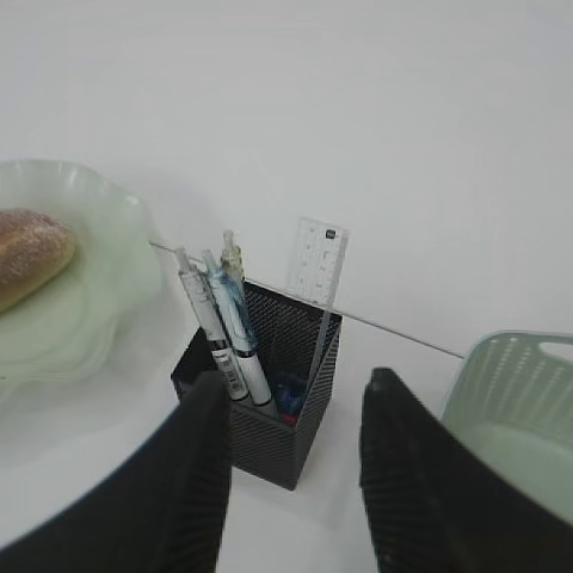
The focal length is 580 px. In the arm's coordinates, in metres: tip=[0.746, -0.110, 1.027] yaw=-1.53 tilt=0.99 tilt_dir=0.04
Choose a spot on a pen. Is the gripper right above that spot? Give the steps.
Pen: pixel (192, 279)
Spot straight below the gripper: (286, 554)
Offset right in the image ≈ -0.048 m
Offset up in the image ≈ 0.115 m
Image right, in the arm's axes = (cos(yaw), sin(yaw)) = (cos(-1.53), sin(-1.53)) = (0.041, -0.999)
Image up, in the arm's axes = (-sin(yaw), cos(yaw)) = (0.999, 0.041)
Move = offset right · image right + offset up · image up = -0.048 · (0.041, -0.999) + 0.115 · (0.999, 0.041) = (0.113, 0.053) m
New position = tip + move = (0.746, -0.110) + (0.113, 0.053) = (0.859, -0.057) m
Length of the move = √(0.113² + 0.053²) = 0.125 m
Lined up (within 0.02 m)? 0.125 ≥ 0.02, so no
